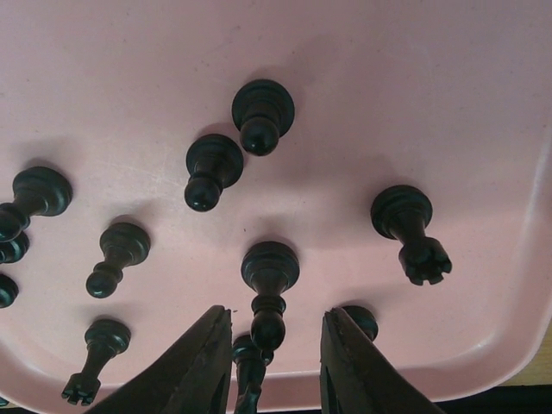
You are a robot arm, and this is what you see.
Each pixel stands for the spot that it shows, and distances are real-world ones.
> How far do you reckon the spot at [536, 382] is from the spot at [99, 146]?
20.6 centimeters
> In terms of depth, which comes first from the camera: the spot at [99, 146] or the spot at [151, 345]?
the spot at [99, 146]
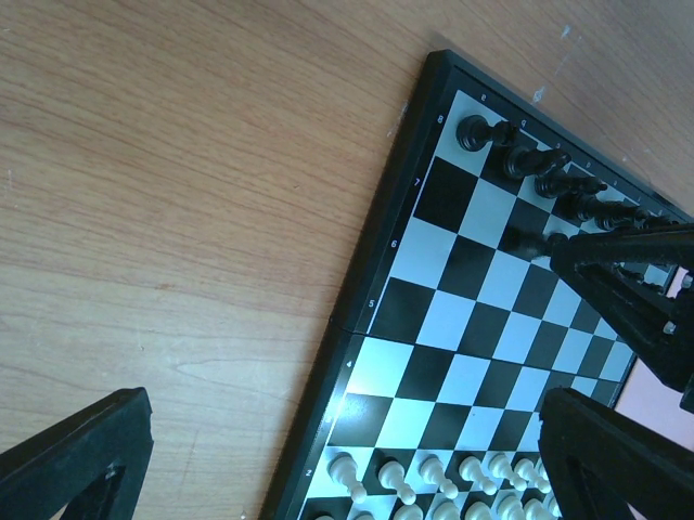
> How far do you reckon the spot at [24, 180] is from the spot at [684, 306]?
26.1 centimeters
> In terms of depth, which comes first from the camera: the spot at [526, 229] or the spot at [24, 180]?
the spot at [24, 180]
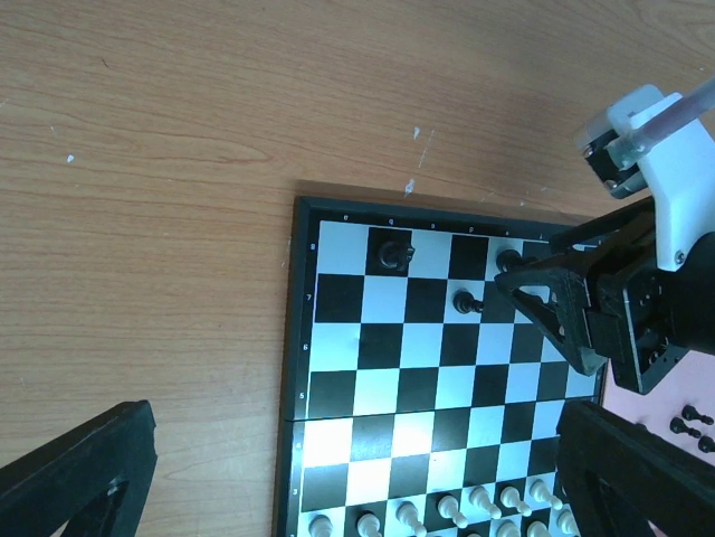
> How far do you reckon the spot at [56, 217] is from the spot at [114, 290]?
4.9 centimeters
